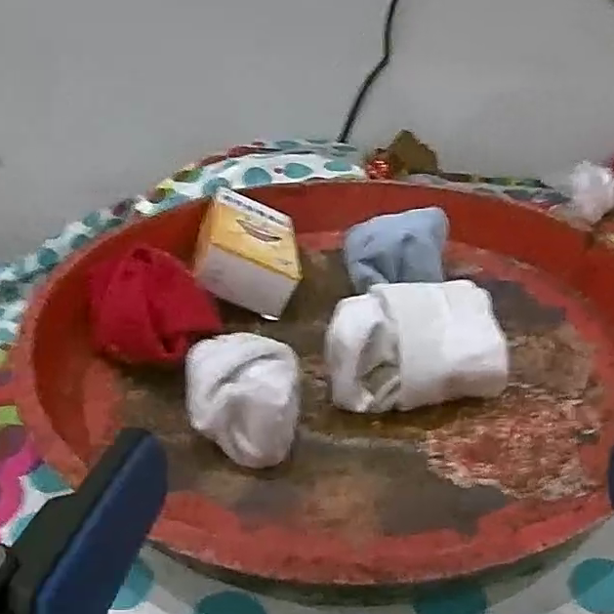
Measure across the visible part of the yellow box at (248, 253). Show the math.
Real span ≈ 5.9 cm
Edge pixels: (200, 233), (301, 275)
Span in the image = √((301 − 200)² + (275 − 233)²) = 109 px
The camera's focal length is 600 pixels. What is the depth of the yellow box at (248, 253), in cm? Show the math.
Distance from the camera = focal length × real span ÷ span in the image = 600 × 5.9 ÷ 109 = 32.5 cm
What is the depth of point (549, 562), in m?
0.19
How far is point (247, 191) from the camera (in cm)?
41.1
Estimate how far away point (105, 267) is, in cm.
31.1
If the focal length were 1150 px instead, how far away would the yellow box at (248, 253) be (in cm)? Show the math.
Distance from the camera = focal length × real span ÷ span in the image = 1150 × 5.9 ÷ 109 = 62.2 cm
